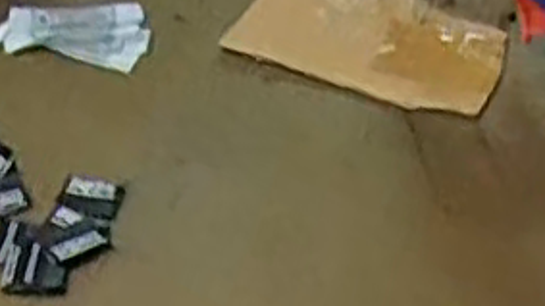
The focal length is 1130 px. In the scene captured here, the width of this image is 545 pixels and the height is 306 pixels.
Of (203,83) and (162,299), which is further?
(203,83)

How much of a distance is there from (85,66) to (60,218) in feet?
0.350

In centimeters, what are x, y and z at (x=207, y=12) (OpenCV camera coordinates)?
(-3.4, -7.2, 57.6)

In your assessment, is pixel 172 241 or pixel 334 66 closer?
pixel 172 241

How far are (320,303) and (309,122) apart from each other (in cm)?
10.3

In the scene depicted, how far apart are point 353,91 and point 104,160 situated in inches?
4.76

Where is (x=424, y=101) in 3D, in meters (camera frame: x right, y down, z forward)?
(0.070, -0.024, 0.520)

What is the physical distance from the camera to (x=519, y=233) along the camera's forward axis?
463 mm

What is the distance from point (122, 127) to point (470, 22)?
0.182 m

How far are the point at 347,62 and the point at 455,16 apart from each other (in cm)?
6.9

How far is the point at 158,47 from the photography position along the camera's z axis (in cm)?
54.9

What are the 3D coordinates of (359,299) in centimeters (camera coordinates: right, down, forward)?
(3.3, 5.6, 44.0)

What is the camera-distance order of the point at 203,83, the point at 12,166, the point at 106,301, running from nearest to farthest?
the point at 106,301, the point at 12,166, the point at 203,83

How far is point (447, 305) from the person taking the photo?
17.25 inches

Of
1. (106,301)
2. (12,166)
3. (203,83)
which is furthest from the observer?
(203,83)

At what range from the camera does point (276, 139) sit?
0.507 m

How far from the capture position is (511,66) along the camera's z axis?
540 millimetres

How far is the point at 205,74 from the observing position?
1.760 feet

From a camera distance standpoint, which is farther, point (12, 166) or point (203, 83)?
point (203, 83)

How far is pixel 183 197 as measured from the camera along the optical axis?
47.4 cm

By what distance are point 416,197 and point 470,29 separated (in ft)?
0.383

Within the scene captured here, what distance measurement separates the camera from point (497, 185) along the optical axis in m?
0.483

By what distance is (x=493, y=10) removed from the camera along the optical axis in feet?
1.855
